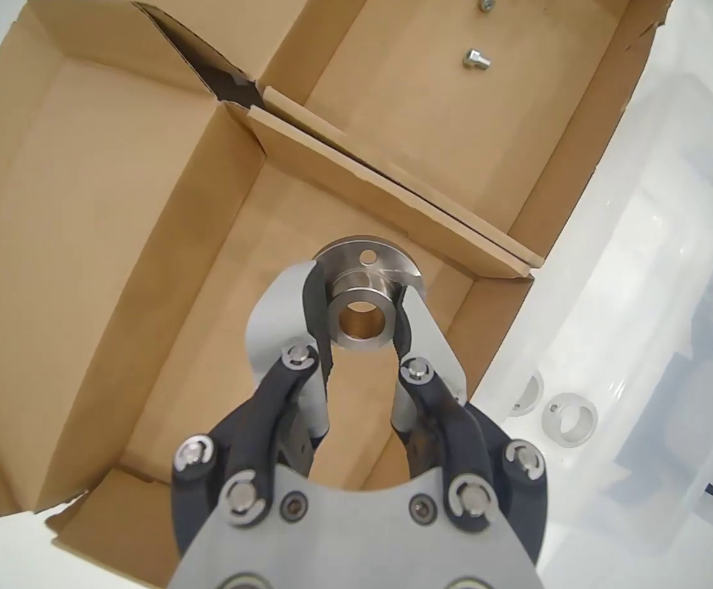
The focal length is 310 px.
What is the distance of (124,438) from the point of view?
0.24 metres

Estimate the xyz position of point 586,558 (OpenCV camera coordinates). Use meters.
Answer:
(0.261, 0.298, 0.313)

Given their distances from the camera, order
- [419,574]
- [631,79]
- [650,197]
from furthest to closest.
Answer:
[650,197]
[631,79]
[419,574]

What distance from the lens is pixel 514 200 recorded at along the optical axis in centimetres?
26.2

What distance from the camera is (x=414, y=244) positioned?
258 mm

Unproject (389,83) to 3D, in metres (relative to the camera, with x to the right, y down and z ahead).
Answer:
(0.027, -0.173, 0.245)

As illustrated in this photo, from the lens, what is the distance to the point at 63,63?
23.8cm

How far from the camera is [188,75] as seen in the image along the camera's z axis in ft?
0.56

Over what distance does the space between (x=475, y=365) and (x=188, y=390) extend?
0.759 feet

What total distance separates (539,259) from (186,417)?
299 mm

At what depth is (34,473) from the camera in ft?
0.62

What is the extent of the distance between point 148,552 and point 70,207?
0.825 ft

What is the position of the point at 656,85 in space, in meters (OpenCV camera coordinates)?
(0.294, -0.205, 0.266)

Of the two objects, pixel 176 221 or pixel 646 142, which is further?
pixel 646 142

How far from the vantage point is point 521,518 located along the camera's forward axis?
0.06 m

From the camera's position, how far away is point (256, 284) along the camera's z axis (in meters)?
0.25

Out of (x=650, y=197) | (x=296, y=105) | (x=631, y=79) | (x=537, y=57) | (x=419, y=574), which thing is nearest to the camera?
(x=419, y=574)

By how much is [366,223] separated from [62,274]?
0.22 metres

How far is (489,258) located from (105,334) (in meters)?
0.25

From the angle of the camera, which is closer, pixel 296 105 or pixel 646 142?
pixel 296 105

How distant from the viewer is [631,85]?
0.659 ft

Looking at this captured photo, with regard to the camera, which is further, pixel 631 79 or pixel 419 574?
pixel 631 79

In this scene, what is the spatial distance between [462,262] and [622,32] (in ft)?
0.85
